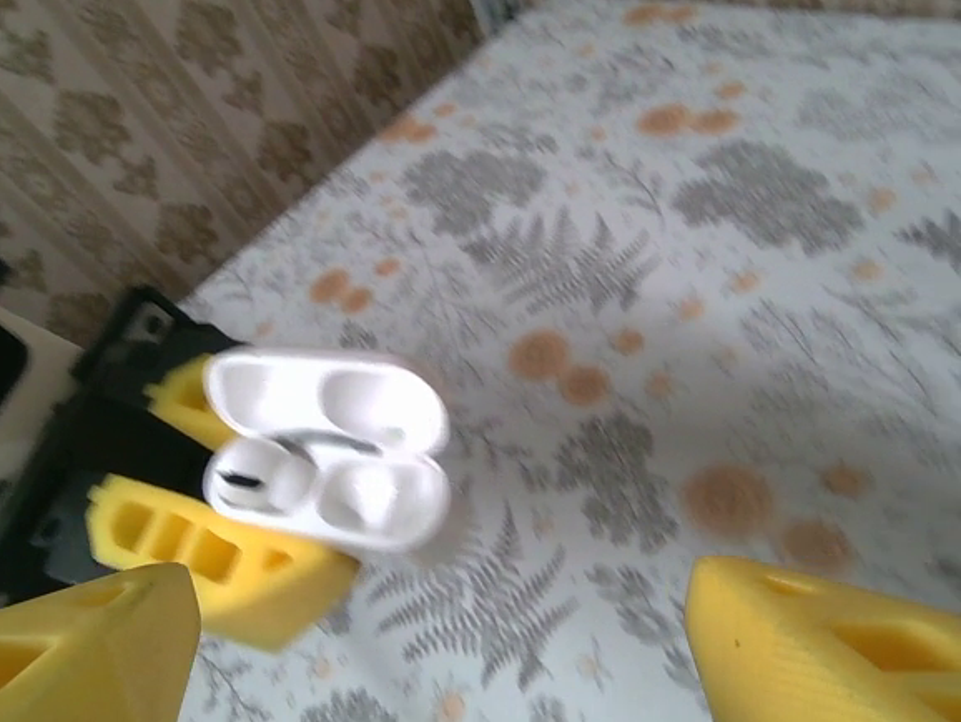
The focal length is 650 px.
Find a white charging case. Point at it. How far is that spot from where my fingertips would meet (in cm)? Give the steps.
Where the fingertips would meet: at (442, 589), depth ≈ 9.3 cm
White charging case: at (359, 488), depth ≈ 14.2 cm
Ahead = object depth - fingertip depth = 14.2 - 9.3 = 4.9 cm
Right of the fingertips ≈ -1.7 cm
Down from the fingertips ≈ -0.4 cm
Total distance = sqrt(ahead^2 + right^2 + down^2) = sqrt(4.9^2 + (-1.7)^2 + (-0.4)^2) = 5.2 cm
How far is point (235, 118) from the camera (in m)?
0.68
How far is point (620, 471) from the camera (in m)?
0.35
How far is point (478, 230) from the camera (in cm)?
52.7
